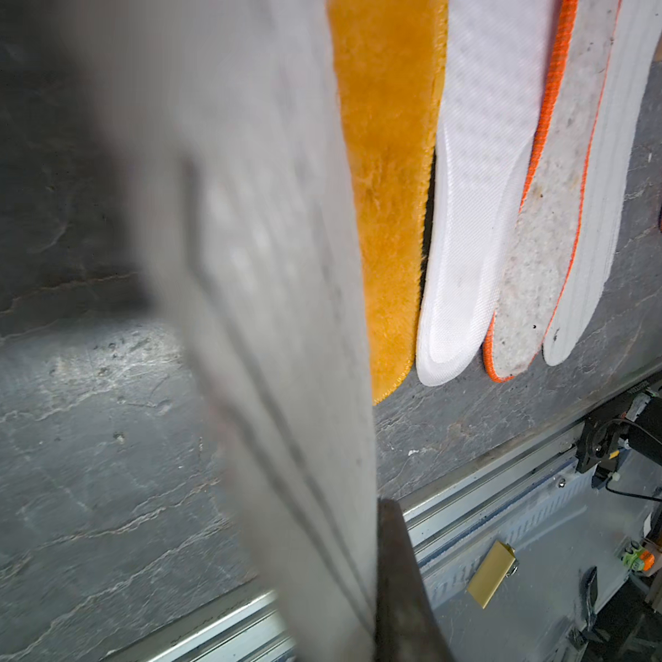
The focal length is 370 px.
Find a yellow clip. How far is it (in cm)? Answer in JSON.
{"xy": [499, 564], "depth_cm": 33.0}
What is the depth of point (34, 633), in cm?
14.0
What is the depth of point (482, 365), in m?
0.24
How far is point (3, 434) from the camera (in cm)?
11.4
